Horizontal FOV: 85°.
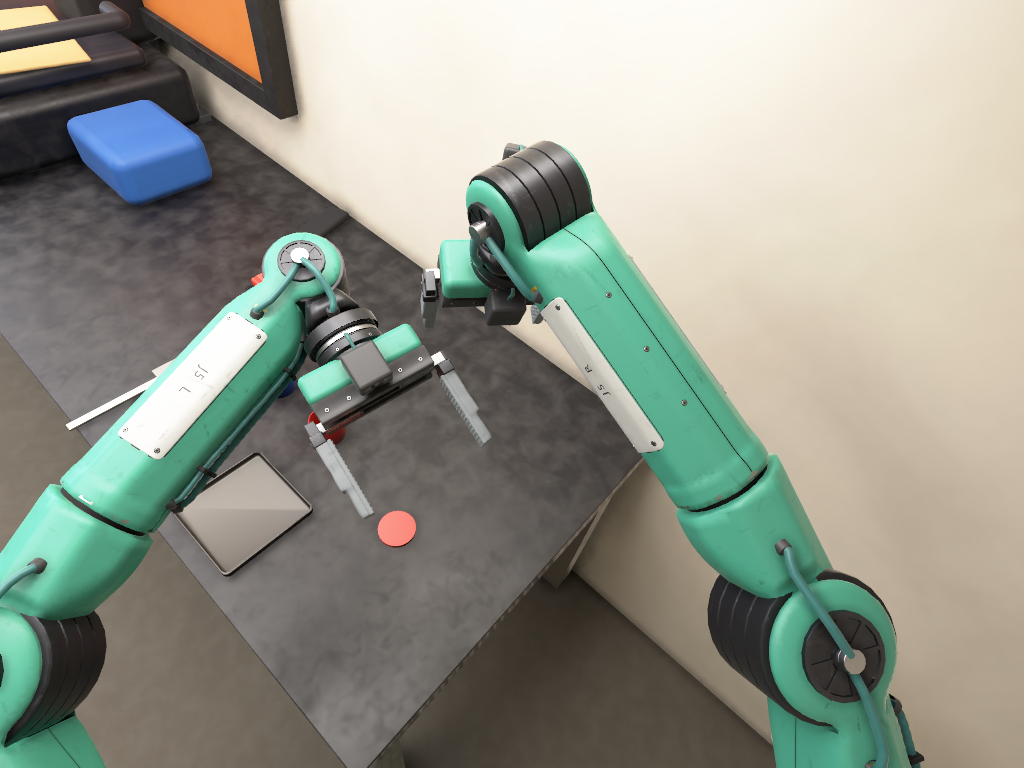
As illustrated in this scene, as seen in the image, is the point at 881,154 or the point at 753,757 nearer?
the point at 881,154

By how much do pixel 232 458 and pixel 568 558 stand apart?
0.89 meters

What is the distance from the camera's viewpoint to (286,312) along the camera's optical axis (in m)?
0.48

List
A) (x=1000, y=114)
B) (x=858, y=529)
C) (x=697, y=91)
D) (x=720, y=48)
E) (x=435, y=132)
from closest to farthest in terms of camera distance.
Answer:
(x=1000, y=114), (x=720, y=48), (x=697, y=91), (x=858, y=529), (x=435, y=132)

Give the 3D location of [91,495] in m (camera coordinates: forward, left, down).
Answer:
(0.410, 0.309, 0.082)

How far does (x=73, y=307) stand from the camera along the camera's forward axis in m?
1.14

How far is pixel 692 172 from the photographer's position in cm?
77.1

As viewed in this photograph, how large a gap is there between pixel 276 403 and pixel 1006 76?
1.10 m

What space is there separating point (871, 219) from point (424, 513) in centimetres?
76.8

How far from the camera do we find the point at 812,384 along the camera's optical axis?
2.703ft

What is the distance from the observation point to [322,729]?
0.74 meters

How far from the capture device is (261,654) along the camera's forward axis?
791 millimetres

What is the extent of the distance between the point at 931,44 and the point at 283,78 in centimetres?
122.5

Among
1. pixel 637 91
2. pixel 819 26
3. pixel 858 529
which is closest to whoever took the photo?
pixel 819 26

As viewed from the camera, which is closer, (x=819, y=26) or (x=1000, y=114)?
(x=1000, y=114)

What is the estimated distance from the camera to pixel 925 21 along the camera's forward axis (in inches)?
21.08

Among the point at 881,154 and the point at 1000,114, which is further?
the point at 881,154

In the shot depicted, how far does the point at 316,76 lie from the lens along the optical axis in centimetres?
122.1

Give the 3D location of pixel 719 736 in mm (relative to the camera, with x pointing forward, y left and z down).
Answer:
(1469, -546, 928)

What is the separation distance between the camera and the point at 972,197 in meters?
0.58

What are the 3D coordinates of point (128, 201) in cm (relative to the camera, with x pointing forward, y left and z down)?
(133.7, 91.9, -43.7)

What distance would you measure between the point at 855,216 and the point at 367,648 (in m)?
0.86

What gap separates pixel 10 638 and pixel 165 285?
3.331 feet
